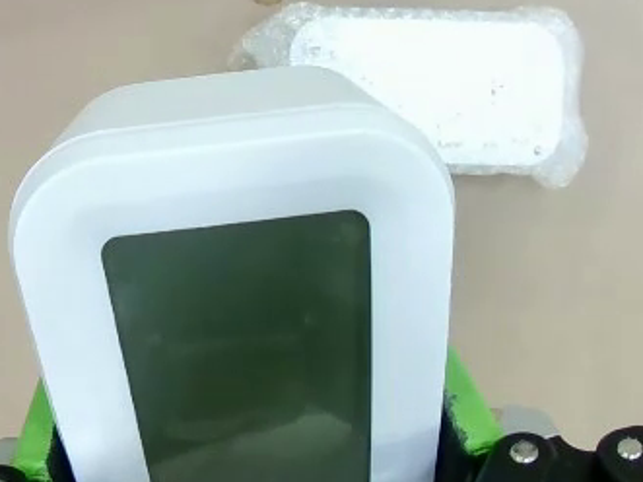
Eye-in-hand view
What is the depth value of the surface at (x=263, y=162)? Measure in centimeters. About 9.7 centimeters.
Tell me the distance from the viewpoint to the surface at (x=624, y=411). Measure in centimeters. About 42.3 centimeters.
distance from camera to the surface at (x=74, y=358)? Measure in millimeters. About 104 millimeters.
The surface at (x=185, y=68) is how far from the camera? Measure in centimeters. About 38.4 centimeters.
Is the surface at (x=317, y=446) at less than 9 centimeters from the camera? Nope.
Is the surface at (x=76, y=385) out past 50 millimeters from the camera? Yep.
